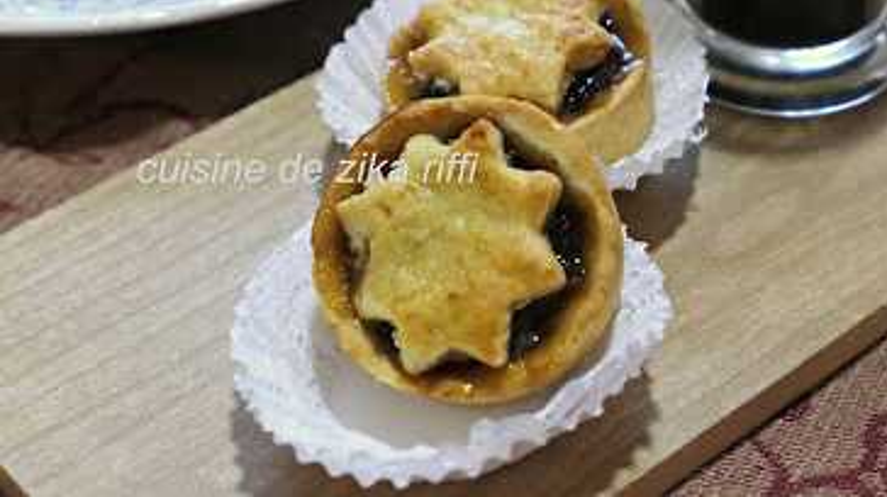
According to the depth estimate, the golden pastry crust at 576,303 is 40.1 cm from the camera.
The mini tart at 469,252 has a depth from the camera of 40.0 cm.
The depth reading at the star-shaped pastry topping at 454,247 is 40.1 cm.
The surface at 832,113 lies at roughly 48.6 cm from the camera.
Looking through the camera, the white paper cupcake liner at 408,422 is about 40.2 cm away.
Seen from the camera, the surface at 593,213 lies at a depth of 40.8 cm.
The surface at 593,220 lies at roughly 40.8 cm from the camera.
